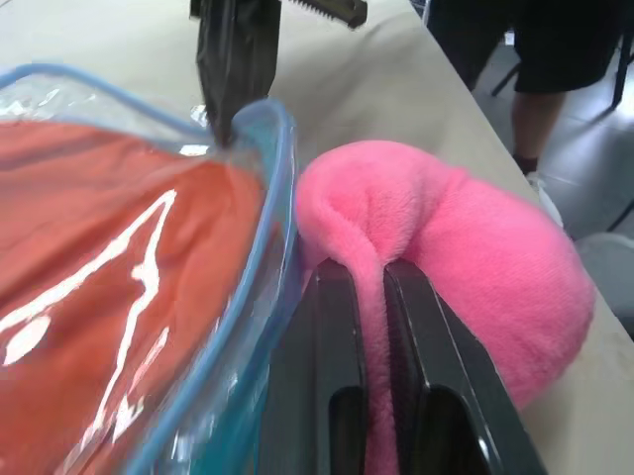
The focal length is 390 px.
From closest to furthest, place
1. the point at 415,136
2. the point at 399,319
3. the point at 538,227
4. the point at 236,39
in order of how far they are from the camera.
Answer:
the point at 399,319, the point at 538,227, the point at 236,39, the point at 415,136

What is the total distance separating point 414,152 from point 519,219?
0.033 metres

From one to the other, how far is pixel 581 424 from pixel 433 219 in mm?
88

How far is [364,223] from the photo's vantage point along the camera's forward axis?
88 mm

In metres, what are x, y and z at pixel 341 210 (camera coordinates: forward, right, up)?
(0.090, 0.006, 0.007)

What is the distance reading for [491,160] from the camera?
0.221 metres

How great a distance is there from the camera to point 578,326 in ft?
0.284

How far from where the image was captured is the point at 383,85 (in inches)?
10.82

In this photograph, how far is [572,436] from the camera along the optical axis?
120 millimetres

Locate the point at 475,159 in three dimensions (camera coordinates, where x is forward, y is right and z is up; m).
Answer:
(0.221, 0.091, 0.045)

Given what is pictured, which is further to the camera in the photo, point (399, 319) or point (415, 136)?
point (415, 136)

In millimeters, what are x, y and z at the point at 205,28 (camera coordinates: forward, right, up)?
(143, -41, 78)

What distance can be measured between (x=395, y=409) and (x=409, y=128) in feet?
0.663

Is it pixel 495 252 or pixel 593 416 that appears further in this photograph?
pixel 593 416

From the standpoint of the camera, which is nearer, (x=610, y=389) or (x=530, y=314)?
(x=530, y=314)

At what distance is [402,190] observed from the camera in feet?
0.303

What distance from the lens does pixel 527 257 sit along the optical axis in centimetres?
8.9

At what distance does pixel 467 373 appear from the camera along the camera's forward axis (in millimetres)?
61

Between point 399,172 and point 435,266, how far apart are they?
0.081ft

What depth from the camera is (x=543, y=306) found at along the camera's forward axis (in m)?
0.085

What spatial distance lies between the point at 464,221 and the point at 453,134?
0.159 m

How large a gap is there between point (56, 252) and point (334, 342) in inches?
4.50

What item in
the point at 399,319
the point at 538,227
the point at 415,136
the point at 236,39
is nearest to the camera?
the point at 399,319
